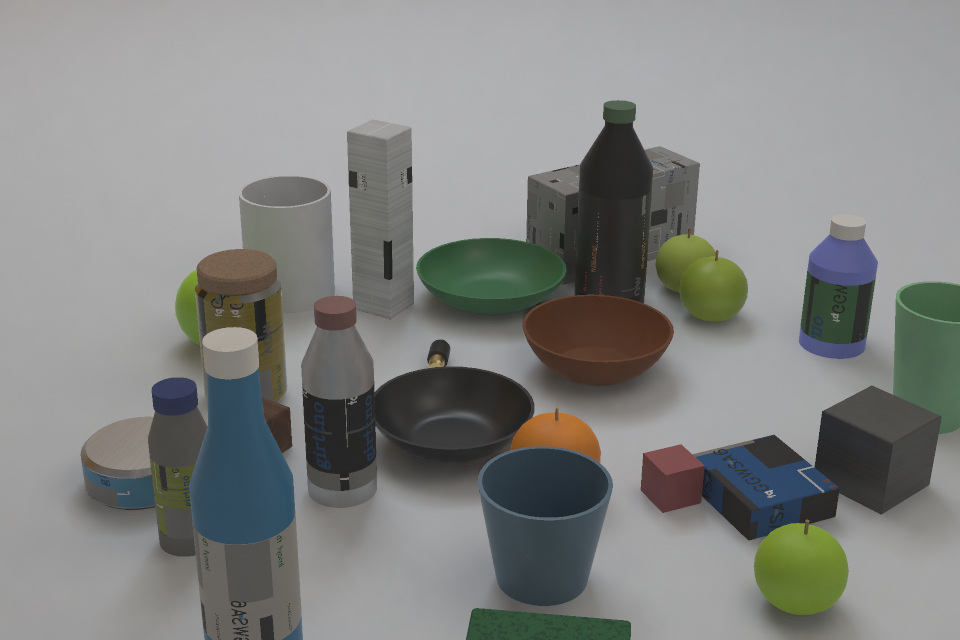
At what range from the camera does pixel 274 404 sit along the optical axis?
1081 mm

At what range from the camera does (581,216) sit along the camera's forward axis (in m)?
1.297

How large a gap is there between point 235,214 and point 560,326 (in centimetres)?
47.2

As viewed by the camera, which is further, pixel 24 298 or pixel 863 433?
pixel 24 298

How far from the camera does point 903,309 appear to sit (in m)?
1.091

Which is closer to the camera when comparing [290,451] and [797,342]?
[290,451]

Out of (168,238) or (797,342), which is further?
(168,238)

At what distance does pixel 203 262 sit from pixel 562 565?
41.3 cm

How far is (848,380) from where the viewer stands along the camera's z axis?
1.204 m

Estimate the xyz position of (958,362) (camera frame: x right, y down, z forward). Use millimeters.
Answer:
(378, 34, 1085)

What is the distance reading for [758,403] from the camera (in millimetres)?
1166

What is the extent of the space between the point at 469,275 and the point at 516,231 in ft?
0.466

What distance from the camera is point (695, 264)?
129.2cm

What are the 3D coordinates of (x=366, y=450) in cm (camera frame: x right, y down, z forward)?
(-8.3, 9.6, 100.9)

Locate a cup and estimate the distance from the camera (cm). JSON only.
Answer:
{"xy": [929, 349], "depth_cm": 108.5}

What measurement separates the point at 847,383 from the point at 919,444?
185mm

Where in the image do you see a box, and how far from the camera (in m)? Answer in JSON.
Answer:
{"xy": [381, 217], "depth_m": 1.262}

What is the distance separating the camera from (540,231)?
1387 mm

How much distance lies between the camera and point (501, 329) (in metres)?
1.288
